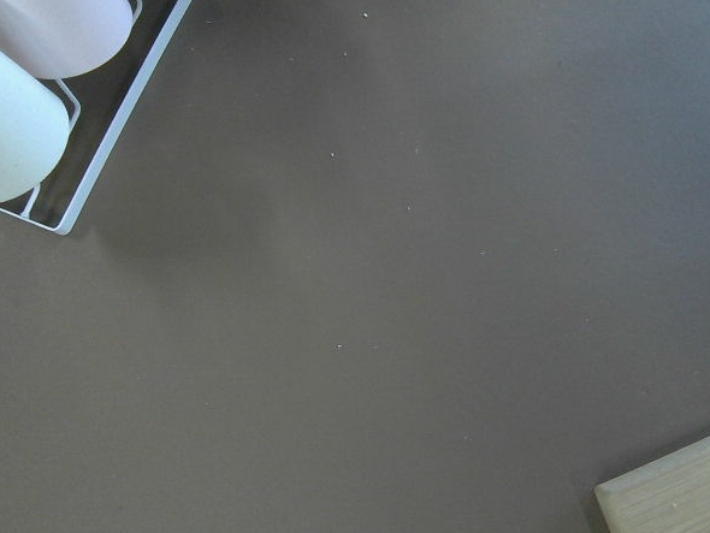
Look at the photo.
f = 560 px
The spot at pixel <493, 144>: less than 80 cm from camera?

yes

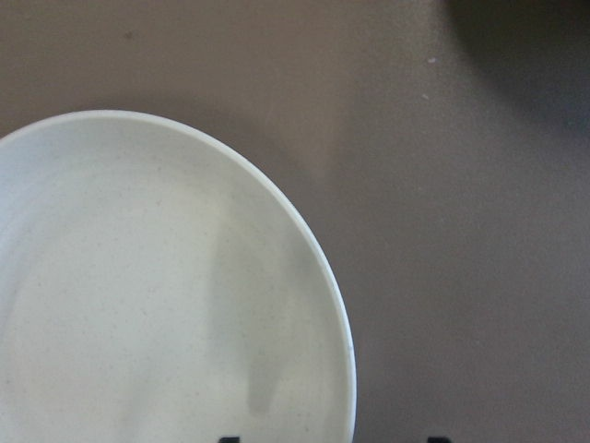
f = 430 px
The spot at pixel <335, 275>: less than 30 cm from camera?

yes

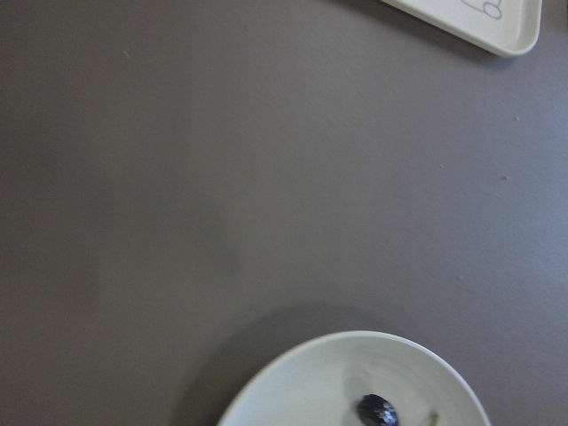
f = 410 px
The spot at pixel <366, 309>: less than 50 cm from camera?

yes

